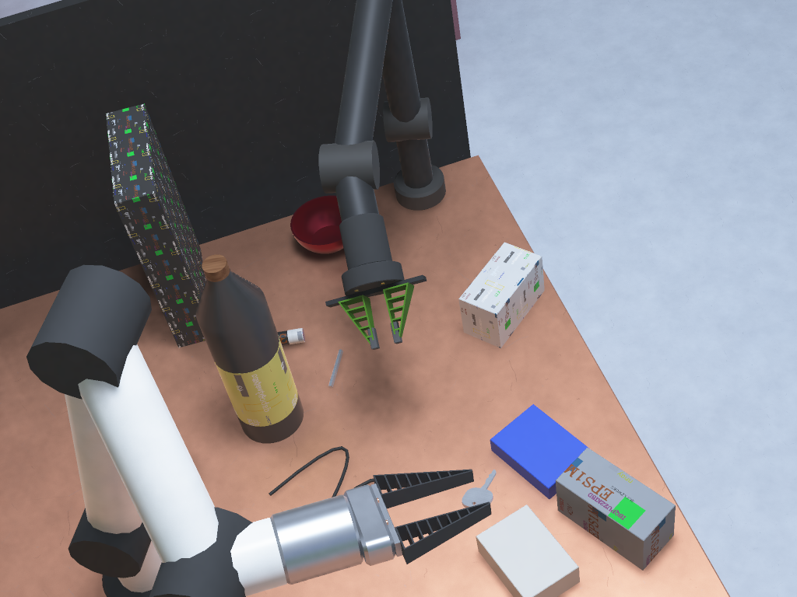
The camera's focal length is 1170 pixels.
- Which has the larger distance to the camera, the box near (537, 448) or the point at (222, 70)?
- the point at (222, 70)
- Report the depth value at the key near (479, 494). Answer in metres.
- approx. 1.15 metres
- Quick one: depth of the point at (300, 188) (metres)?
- approx. 1.96 metres
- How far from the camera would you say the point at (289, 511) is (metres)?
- approx. 1.12 metres
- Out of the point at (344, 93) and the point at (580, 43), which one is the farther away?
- the point at (580, 43)
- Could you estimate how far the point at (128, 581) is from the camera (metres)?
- approx. 1.40 metres
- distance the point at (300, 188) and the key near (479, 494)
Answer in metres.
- approx. 0.93 metres
